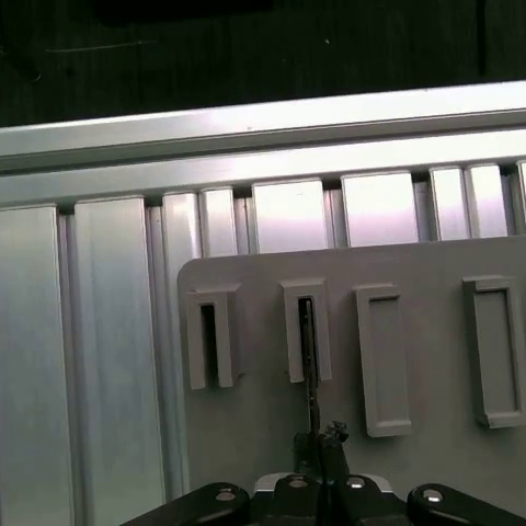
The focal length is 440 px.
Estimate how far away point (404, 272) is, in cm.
17.9
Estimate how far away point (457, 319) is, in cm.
17.7
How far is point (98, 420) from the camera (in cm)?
18.3
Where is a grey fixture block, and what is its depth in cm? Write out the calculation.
Location: (491, 296)
Edges: (490, 277), (504, 426)
Apparent span = √((504 − 490)² + (426 − 277)²) = 150 px
Actual span ≈ 5.8 cm
Distance = focal length × actual span ÷ apparent span = 440 × 5.8 ÷ 150 = 17.0 cm
